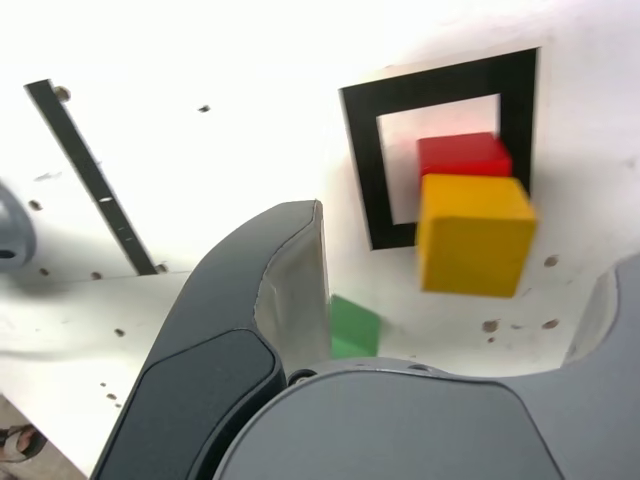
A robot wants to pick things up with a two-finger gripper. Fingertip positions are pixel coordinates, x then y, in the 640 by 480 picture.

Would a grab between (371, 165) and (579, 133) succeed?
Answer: No

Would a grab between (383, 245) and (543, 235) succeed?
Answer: Yes

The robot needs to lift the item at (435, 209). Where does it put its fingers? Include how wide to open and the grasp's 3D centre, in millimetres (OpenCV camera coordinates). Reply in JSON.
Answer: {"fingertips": [[371, 223], [560, 232]], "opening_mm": 87, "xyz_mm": [70, -6, 186]}

